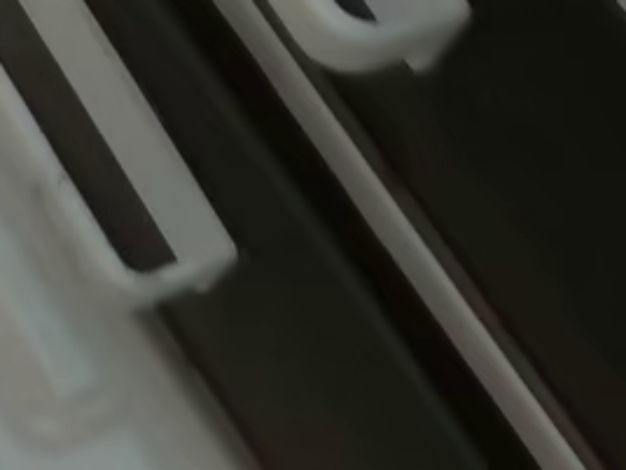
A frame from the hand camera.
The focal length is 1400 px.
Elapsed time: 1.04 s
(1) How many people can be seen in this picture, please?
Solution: None.
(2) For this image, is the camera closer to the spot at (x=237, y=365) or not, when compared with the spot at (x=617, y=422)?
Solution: nope
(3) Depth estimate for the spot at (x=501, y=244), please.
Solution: 0.297 meters
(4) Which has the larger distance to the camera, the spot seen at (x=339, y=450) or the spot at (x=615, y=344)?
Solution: the spot seen at (x=339, y=450)
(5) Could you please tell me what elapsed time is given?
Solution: The elapsed time given is 1.04 s.
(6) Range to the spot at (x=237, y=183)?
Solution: 0.350 meters
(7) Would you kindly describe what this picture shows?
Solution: It is a blurry close-up of dark surfaces crossed by a thin pale diagonal strip, with light grey, rounded-edged parts at the left and top.
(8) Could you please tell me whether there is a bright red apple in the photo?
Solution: No, there isn't.
